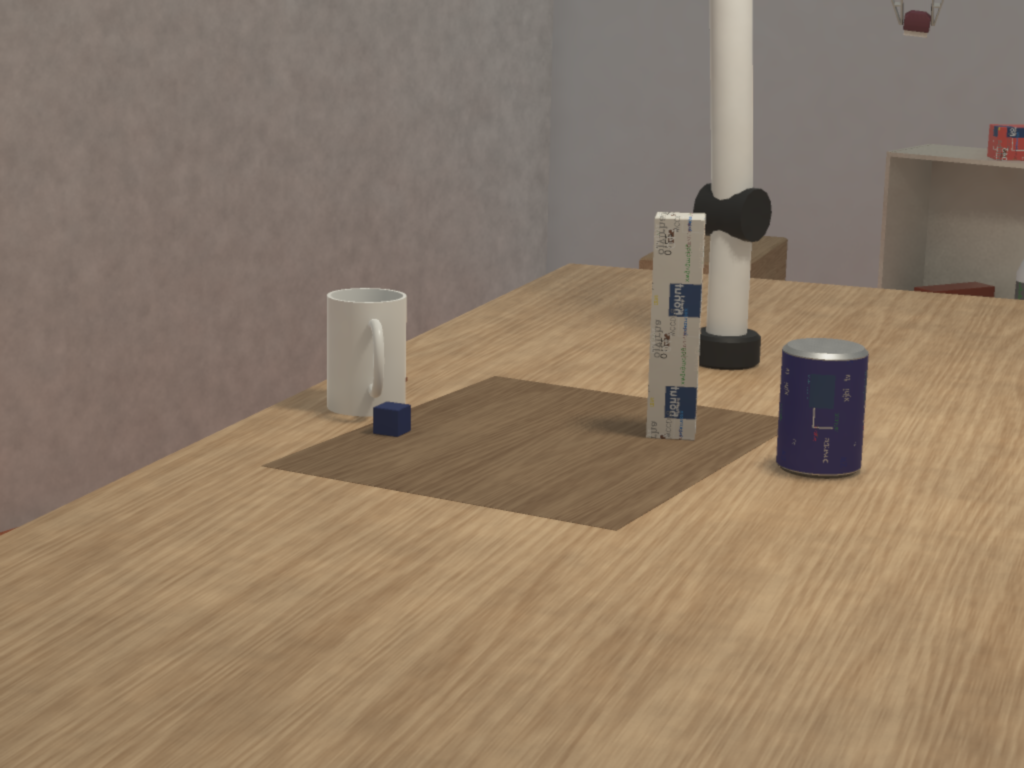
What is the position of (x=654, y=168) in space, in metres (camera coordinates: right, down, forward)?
(0.422, -0.638, 5.596)

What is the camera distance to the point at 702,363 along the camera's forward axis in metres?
2.039

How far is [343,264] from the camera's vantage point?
16.667 ft

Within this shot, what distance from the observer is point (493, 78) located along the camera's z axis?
5.509 meters

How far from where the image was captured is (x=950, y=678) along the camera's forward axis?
1.187 meters

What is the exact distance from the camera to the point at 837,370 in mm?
1601

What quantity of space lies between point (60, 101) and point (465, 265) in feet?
5.307

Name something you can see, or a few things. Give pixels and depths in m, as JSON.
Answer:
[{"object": "mug", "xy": [365, 349], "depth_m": 1.788}, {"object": "box", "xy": [675, 325], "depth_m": 1.717}]

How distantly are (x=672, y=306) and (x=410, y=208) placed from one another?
3618 mm

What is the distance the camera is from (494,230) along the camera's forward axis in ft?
18.462

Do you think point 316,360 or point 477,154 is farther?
point 477,154

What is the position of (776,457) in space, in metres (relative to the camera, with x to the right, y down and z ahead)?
(0.232, 0.064, 1.657)

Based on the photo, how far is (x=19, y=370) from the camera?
4.218 meters

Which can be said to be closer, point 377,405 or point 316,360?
point 377,405

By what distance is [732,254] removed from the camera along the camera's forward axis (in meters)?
2.016

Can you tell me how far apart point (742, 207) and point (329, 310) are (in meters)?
0.470

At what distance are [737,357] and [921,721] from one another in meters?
0.935

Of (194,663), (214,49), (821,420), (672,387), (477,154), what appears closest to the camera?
(194,663)
